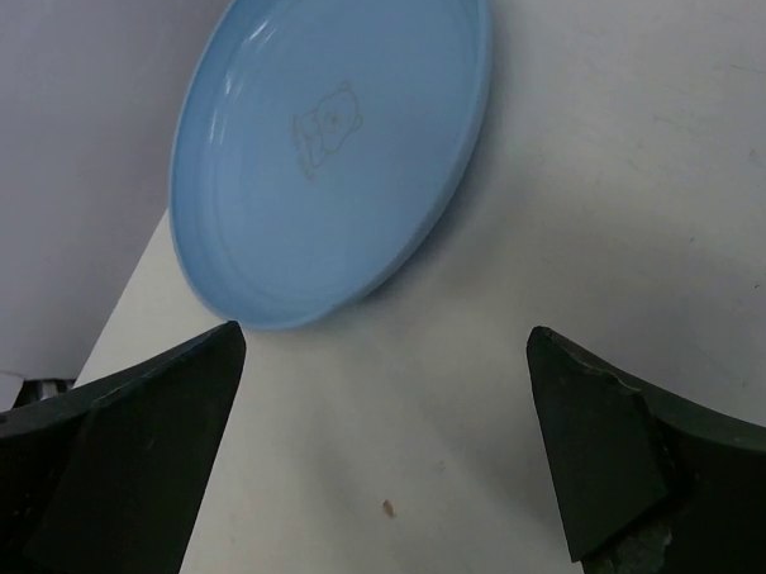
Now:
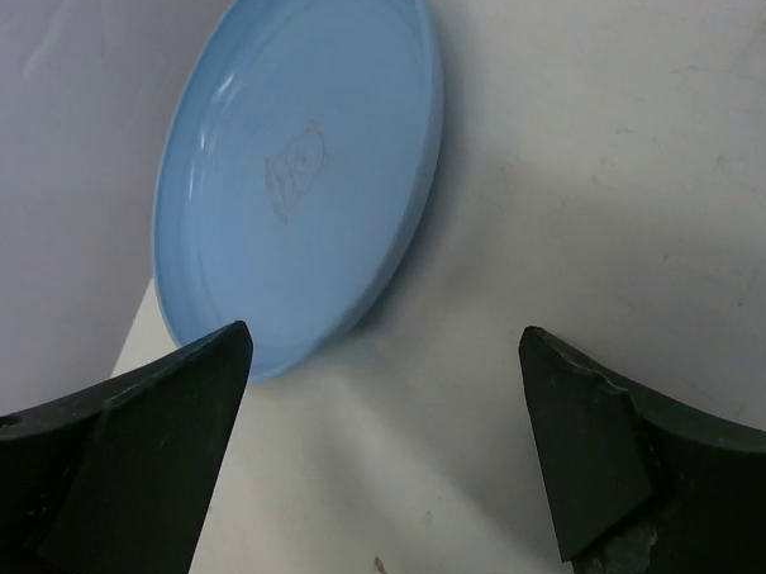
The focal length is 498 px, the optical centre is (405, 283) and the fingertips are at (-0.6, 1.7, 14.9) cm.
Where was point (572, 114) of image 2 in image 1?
[613, 100]
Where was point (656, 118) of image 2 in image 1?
[694, 110]
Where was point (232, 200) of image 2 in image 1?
[255, 150]
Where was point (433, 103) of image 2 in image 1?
[480, 86]
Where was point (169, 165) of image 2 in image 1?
[191, 106]
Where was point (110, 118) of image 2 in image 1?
[131, 52]
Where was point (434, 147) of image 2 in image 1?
[477, 125]
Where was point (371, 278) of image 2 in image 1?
[394, 255]
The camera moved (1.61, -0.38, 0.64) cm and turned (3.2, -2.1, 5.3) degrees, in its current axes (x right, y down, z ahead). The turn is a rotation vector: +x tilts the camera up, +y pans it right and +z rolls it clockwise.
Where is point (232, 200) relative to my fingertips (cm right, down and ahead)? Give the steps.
Same point in image 1: (255, 150)
Lens distortion: small
Corrected for the turn = (255, 150) rotated by (-3.2, 2.1, -5.3) degrees = (266, 194)
Parallax in x = 266 - 232 = 34 px
Pixels from centre = 266 - 405 = -139 px
Depth = (focal length * move right - pixels from centre * move ahead) / parallax = (498 * 1.61 - (-139) * 0.64) / 34 = (801.78 - (-88.96)) / 34 = 890.74 / 34 = 26.2 cm
Right of the camera = (x - centre x) * depth / focal length = (232 - 405) * 26.2 / 498 = -9.1 cm
Down from the camera = (y - centre y) * depth / focal length = (200 - 283) * 26.2 / 498 = -4.4 cm
From the fingertips = (right, down, depth) - fingertips = (-9.1, -4.4, 26.2) - (-0.6, 1.7, 14.9) = (-8.5, -6.1, 11.3) cm
Would closing now pinch that exact spot? no
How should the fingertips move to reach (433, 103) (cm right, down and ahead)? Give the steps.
Same point in image 1: (480, 86)
Lens distortion: small
Corrected for the turn = (480, 86) rotated by (-3.2, 2.1, -5.3) degrees = (480, 110)
Parallax in x = 480 - 433 = 47 px
Pixels from centre = 480 - 405 = 75 px
Depth = (focal length * move right - pixels from centre * move ahead) / parallax = (498 * 1.61 - 75 * 0.64) / 47 = (801.78 - 48) / 47 = 753.78 / 47 = 16.0 cm
Right of the camera = (x - centre x) * depth / focal length = (433 - 405) * 16.0 / 498 = 0.9 cm
Down from the camera = (y - centre y) * depth / focal length = (103 - 283) * 16.0 / 498 = -5.8 cm
From the fingertips = (right, down, depth) - fingertips = (0.9, -5.8, 16.0) - (-0.6, 1.7, 14.9) = (1.5, -7.5, 1.1) cm
Would closing now pinch that exact spot? no
